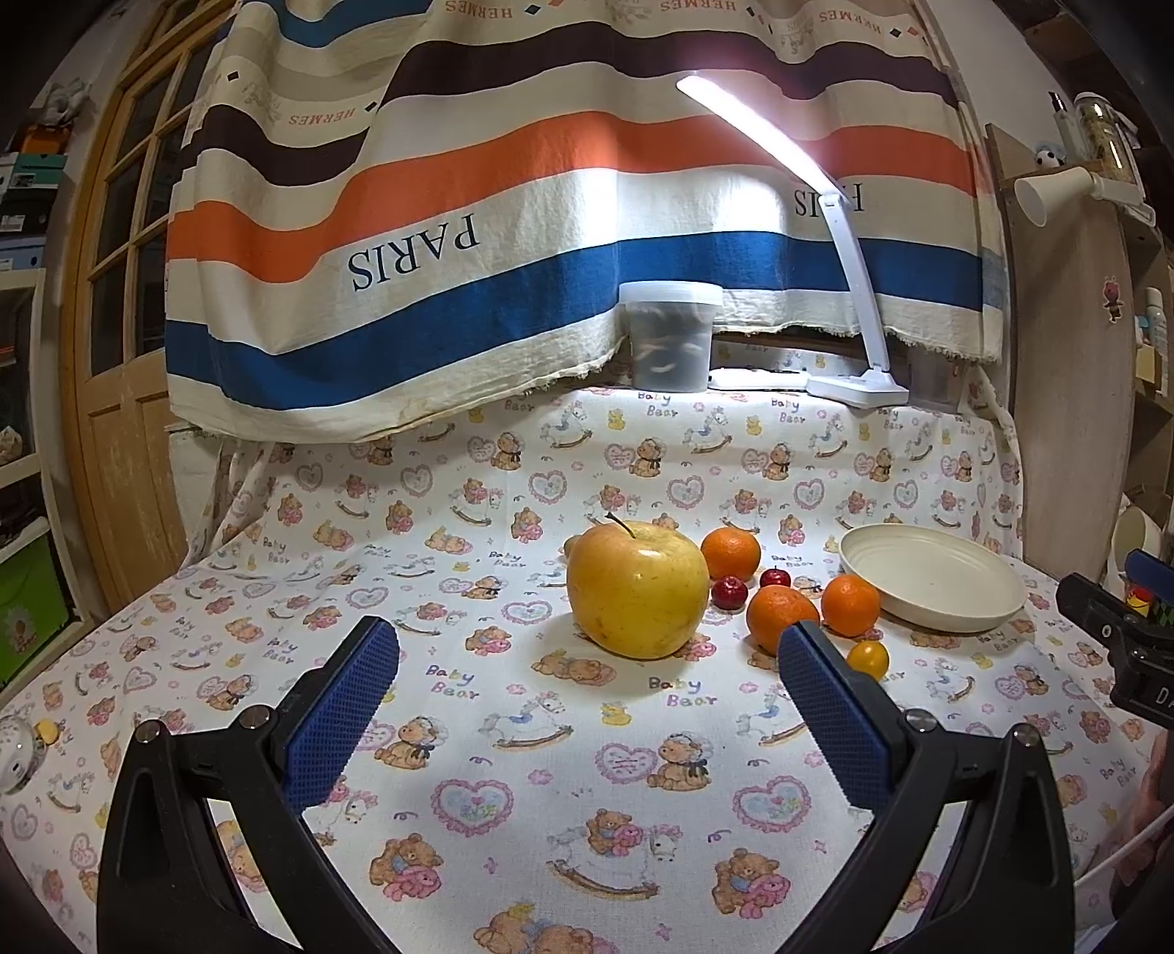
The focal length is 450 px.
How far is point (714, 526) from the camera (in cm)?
42.6
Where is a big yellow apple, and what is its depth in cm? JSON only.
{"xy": [637, 581], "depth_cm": 24.3}
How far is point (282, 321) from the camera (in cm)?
32.4
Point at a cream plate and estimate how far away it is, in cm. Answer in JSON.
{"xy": [939, 581], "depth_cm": 30.7}
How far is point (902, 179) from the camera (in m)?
0.298
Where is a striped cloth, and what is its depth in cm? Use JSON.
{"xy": [417, 200], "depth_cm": 32.0}
